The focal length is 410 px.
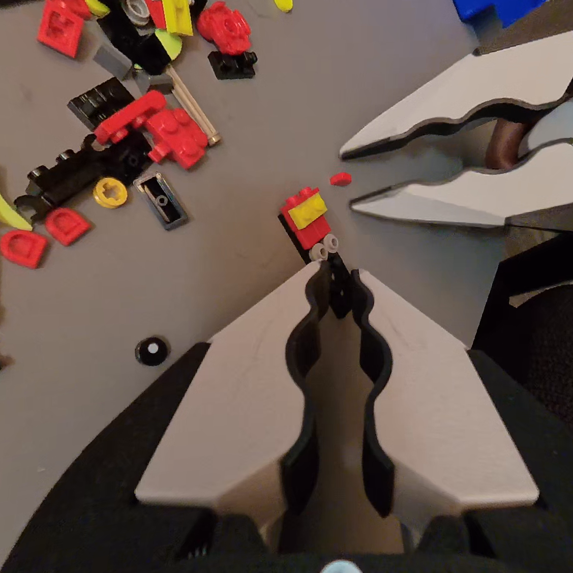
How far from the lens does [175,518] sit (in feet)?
0.206

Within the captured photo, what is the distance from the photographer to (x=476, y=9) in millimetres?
284

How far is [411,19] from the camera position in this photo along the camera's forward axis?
24.8 centimetres

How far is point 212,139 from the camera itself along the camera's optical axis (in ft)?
0.465

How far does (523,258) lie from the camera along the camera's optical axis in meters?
0.420

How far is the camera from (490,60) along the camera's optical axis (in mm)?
157

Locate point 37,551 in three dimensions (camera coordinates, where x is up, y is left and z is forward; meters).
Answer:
(-0.037, 0.034, 0.061)

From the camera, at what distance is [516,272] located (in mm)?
423

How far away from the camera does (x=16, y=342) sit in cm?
10.5

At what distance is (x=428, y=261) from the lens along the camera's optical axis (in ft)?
0.721

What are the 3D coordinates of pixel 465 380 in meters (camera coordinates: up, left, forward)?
(-0.020, -0.038, 0.080)
